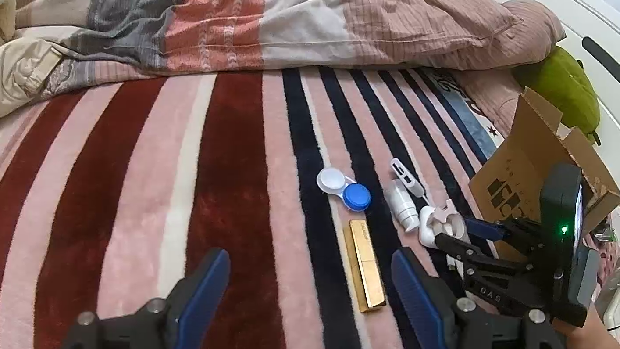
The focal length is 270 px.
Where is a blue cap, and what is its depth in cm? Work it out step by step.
Location: (357, 196)
Opposite edges: (346, 187), (366, 207)
Size in the image = sqrt((366 - 346)**2 + (207 - 187)**2) = 28 px
Physical size ~ 3.0 cm
Distance = focal length * physical size / size in the image = 270 * 3.0 / 28 = 28.9 cm
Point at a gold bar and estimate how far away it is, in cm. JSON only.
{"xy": [359, 247], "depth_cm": 24.2}
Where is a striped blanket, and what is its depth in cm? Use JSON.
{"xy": [94, 196], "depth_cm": 20.2}
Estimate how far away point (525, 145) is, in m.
0.249
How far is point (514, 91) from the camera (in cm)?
55.3
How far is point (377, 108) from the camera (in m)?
0.433
